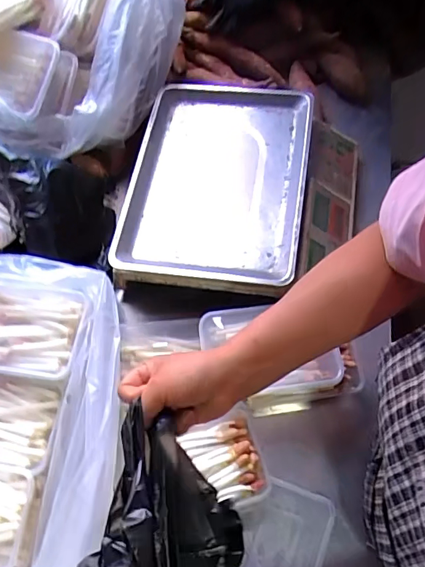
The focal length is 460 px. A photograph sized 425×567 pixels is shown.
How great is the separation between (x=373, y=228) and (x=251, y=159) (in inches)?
11.87

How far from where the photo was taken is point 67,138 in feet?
2.31

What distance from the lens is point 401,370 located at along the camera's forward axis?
0.35 metres

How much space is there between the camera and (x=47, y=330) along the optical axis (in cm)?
56.4

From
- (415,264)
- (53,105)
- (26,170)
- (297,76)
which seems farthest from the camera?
(297,76)

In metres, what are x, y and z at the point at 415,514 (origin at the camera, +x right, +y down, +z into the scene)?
(0.148, 0.169, 0.318)

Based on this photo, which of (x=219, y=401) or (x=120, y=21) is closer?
(x=219, y=401)

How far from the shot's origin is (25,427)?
54.9 cm

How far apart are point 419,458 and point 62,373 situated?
38.9 cm

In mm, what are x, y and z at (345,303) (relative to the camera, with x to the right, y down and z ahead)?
(122, 19, 420)

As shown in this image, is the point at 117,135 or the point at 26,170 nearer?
the point at 26,170

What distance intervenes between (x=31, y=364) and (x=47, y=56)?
430mm

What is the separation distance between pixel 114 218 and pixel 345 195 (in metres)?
0.38

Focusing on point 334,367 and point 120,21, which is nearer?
point 334,367

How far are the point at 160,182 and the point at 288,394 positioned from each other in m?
0.36

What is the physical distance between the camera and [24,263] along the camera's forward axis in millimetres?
564

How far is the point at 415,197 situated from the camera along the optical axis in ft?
1.27

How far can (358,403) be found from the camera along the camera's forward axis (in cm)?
63.6

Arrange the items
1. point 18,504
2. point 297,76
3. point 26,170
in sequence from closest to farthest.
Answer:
point 18,504 → point 26,170 → point 297,76

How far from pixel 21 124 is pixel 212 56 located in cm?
36.8

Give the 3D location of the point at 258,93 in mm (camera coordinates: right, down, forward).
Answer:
(71, -288, 736)

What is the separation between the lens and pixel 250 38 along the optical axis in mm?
839

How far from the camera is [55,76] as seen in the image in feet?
2.23
